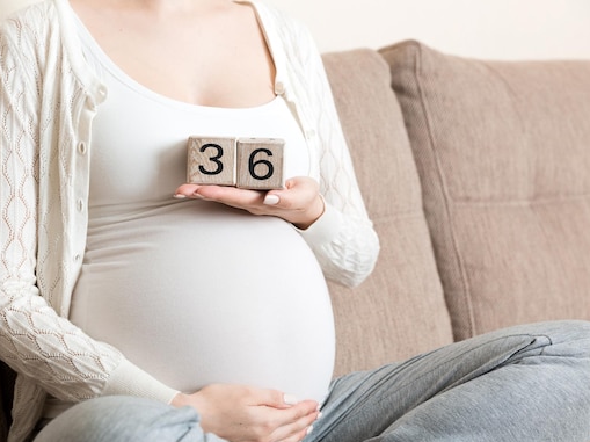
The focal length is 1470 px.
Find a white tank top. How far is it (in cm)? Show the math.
Location: (195, 253)
Edge pixels: (84, 30), (299, 396)
Size in pixels = √((299 - 84)² + (396 - 30)²) = 424 px
True size ≈ 49.9 cm
Distance = focal length · true size / size in pixels = 1470 · 49.9 / 424 = 173.0 cm
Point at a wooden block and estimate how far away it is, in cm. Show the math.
Location: (260, 164)
Edge pixels: (256, 138), (263, 189)
Size in pixels = √((263 - 256)² + (189 - 138)²) = 51 px
True size ≈ 6.0 cm
Distance = focal length · true size / size in pixels = 1470 · 6.0 / 51 = 172.9 cm
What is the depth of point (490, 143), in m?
2.295
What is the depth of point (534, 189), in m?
2.348
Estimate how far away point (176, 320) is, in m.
1.677
